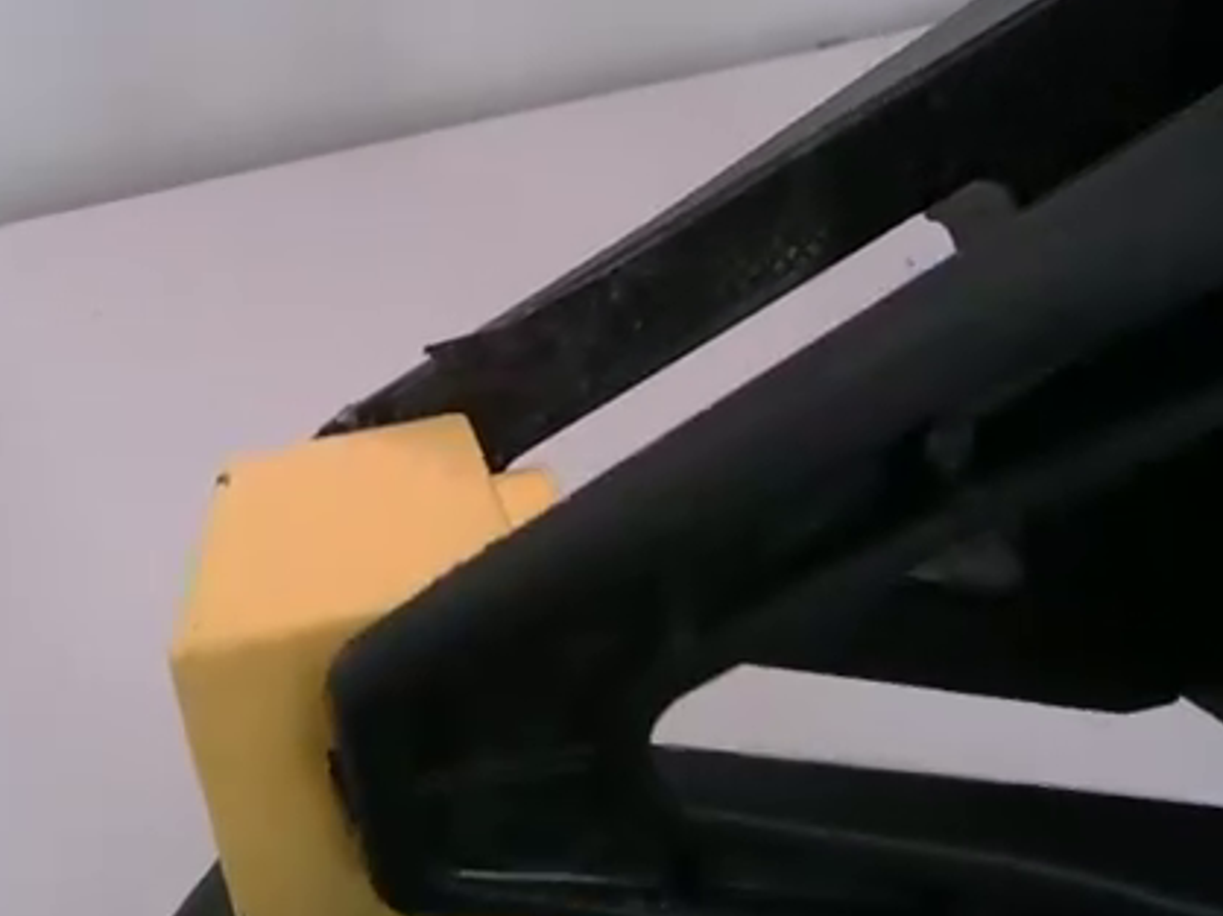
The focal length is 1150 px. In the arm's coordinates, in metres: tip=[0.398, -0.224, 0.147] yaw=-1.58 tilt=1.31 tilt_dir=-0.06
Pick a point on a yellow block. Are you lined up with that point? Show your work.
Yellow block: pixel (267, 747)
Where the gripper would land if lowered vertically: (461, 835)
Gap right in the image ≈ -0.017 m
Gap up in the image ≈ -0.014 m (measured parallel to the ground, though from here the point appears above the landing spot)
Image right, in the arm's axes = (cos(yaw), sin(yaw)) = (cos(-1.58), sin(-1.58)) = (-0.009, -1.000)
Image up, in the arm's axes = (-sin(yaw), cos(yaw)) = (1.000, -0.009)
Move = gap right · image right + gap up · image up = -0.017 · (-0.009, -1.000) + (-0.014) · (1.000, -0.009) = (-0.014, 0.017) m
Target = tip + move = (0.398, -0.224) + (-0.014, 0.017) = (0.384, -0.207) m
Distance to move = √((-0.014)² + 0.017²) = 0.022 m
Lined up (within 0.02 m)? 0.022 ≥ 0.02, so no
